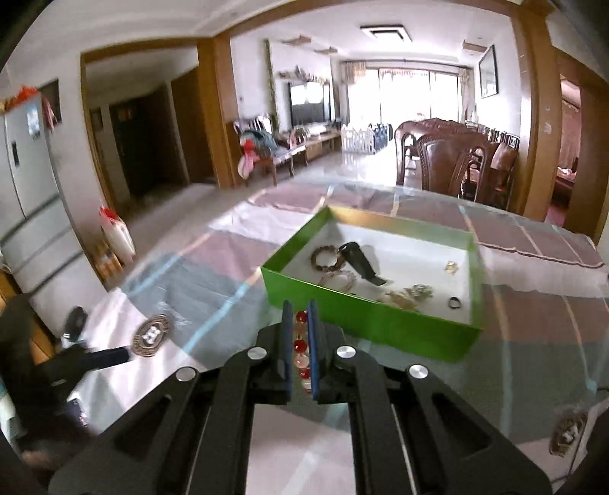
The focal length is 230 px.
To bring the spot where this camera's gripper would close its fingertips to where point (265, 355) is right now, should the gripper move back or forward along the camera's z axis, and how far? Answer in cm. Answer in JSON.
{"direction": "back", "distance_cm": 5.1}

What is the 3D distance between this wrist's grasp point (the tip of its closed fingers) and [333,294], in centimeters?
12.8

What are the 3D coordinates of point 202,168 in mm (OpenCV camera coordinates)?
(-1675, -1350, 3568)

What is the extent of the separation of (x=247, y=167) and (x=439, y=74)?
4933 millimetres

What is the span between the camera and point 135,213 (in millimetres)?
3072

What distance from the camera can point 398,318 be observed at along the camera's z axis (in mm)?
224

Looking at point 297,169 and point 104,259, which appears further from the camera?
point 297,169

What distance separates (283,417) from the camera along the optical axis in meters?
0.197

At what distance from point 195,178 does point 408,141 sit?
3.794 metres

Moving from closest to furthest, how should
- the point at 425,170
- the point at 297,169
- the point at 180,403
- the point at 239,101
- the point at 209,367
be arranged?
the point at 180,403 → the point at 209,367 → the point at 425,170 → the point at 239,101 → the point at 297,169

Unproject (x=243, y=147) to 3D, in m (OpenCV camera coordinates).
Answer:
(-0.788, -1.358, 2.910)

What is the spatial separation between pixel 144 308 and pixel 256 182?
10.706 ft

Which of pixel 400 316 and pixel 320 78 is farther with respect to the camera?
pixel 320 78

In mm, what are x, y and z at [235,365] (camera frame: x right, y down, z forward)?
(-23, 41, 72)

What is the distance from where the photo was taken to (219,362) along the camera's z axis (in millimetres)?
258

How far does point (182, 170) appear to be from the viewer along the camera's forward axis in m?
3.721

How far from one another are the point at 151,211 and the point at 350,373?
12.307 ft

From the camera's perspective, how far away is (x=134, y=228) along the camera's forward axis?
8.529ft

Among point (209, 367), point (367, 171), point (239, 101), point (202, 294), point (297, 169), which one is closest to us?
point (209, 367)

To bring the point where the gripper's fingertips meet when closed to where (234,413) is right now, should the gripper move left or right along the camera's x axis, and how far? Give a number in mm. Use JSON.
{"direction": "left", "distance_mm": 20}

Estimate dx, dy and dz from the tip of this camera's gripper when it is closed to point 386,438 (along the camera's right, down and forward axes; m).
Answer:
(0.020, 0.012, -0.088)

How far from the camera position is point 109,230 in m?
1.712

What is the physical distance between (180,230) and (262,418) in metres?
2.546

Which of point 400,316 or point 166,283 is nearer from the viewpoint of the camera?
point 400,316

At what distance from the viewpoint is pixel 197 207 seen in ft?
9.295

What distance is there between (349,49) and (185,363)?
5908 millimetres

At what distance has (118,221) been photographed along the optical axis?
1796 mm
